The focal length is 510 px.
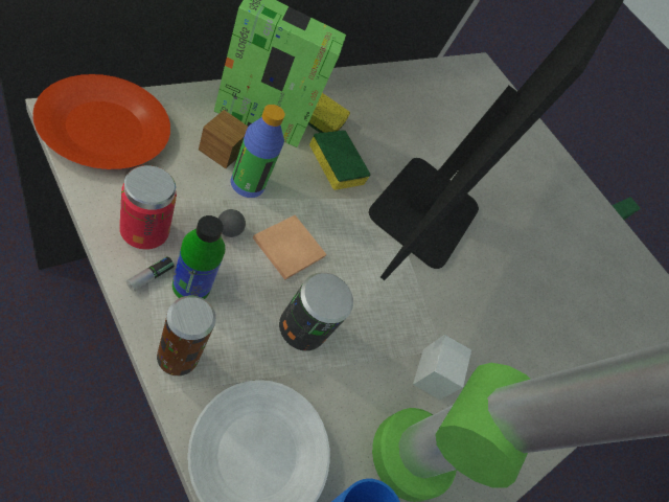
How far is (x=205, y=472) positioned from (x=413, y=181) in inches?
25.10

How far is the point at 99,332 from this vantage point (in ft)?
4.59

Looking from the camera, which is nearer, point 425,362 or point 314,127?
point 425,362

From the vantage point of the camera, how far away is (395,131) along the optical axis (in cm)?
107.0

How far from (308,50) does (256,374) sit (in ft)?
1.59

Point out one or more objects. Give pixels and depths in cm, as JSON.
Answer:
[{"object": "bottle", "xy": [200, 258], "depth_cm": 61.9}, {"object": "can", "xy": [185, 335], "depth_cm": 54.9}, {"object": "tile", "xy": [289, 247], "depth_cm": 80.9}]

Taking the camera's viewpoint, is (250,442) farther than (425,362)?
No

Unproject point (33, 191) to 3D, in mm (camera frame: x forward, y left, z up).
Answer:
(1152, 679, 133)

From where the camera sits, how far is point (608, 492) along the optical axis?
1739 millimetres

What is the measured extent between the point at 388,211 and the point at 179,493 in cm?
90.0

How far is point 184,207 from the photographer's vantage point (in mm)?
786

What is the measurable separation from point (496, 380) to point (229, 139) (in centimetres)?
53.6

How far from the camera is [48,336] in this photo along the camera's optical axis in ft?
4.42

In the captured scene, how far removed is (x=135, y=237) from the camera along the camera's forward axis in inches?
27.44

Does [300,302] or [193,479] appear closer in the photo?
[193,479]

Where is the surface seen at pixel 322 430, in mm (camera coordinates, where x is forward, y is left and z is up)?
(663, 16, -233)

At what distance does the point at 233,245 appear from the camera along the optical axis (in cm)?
78.4

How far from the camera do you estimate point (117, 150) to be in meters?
0.79
